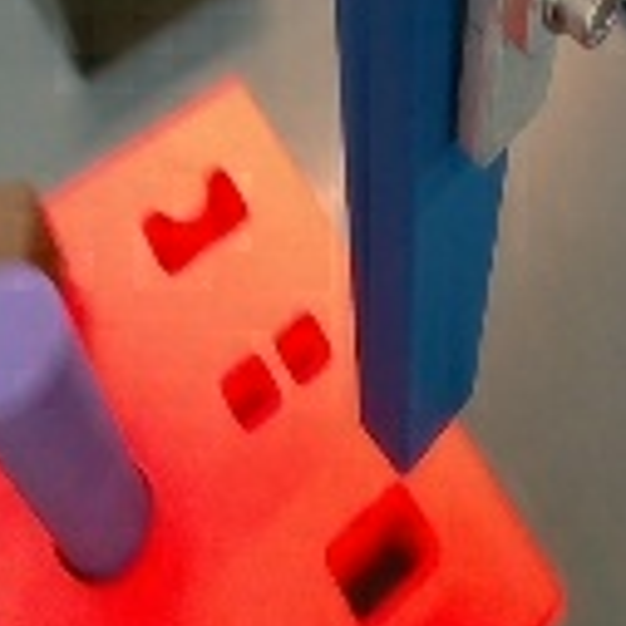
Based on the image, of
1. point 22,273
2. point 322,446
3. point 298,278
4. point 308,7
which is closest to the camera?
point 22,273

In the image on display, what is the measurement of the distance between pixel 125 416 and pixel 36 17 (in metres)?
0.245

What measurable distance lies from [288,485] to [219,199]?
0.112m

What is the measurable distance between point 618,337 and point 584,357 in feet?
0.067

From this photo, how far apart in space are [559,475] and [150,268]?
19.1cm

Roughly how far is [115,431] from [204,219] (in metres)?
0.112

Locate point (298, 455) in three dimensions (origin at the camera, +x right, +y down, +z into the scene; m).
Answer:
(-0.005, 0.040, 0.299)

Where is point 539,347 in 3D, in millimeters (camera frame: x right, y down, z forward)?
(109, 12, 366)

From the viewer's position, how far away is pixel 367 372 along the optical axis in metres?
0.213

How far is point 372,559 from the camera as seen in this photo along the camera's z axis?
317 mm

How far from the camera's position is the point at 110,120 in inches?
17.09

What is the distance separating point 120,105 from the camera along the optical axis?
1.438ft

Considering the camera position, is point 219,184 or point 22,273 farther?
point 219,184

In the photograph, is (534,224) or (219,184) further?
(534,224)

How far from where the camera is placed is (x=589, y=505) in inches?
13.20

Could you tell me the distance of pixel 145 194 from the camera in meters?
0.350

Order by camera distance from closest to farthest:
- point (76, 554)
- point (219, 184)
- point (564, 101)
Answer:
point (76, 554)
point (219, 184)
point (564, 101)

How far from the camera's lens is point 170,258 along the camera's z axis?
1.173 ft

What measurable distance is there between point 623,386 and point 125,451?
22.7 centimetres

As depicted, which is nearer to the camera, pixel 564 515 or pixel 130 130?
pixel 564 515

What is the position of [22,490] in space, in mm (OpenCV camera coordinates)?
(-83, 38, 236)

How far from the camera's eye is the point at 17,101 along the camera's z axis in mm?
442

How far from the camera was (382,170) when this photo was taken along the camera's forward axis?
149 millimetres
